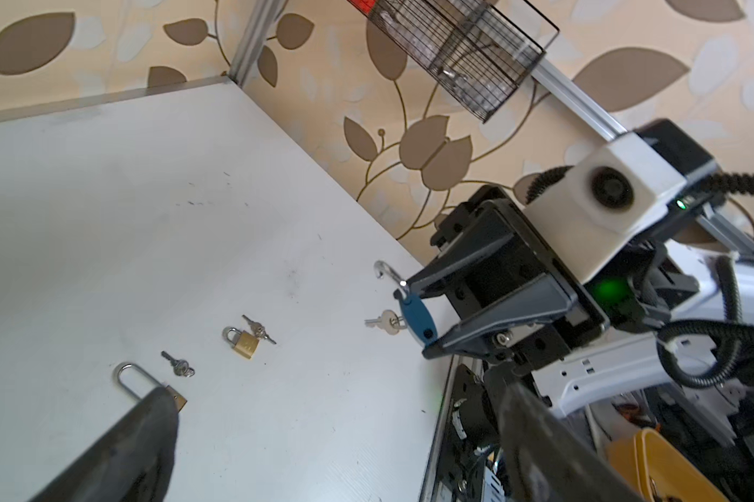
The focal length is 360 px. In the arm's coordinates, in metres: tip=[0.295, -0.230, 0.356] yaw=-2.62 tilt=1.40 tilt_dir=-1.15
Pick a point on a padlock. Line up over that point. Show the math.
Padlock: pixel (243, 342)
Spot straight below the gripper: below the picture
Gap right in the picture ≈ 0.054 m
Gap up in the picture ≈ 0.215 m
Picture right, in the arm's axes = (cos(yaw), sin(yaw)) = (cos(-2.62), sin(-2.62)) = (-0.867, -0.498)
Picture up, in the arm's axes = (-sin(yaw), cos(yaw)) = (0.498, -0.867)
Move = gap right × picture right + gap up × picture up = 0.054 × (-0.867, -0.498) + 0.215 × (0.498, -0.867) = (0.060, -0.213) m
Goal = tip + move = (0.295, -0.230) + (0.060, -0.213) = (0.355, -0.443) m
Length of the move = √(0.060² + (-0.213)²) = 0.221 m
Lined up already (within 0.02 m)? 0.221 ≥ 0.02, so no
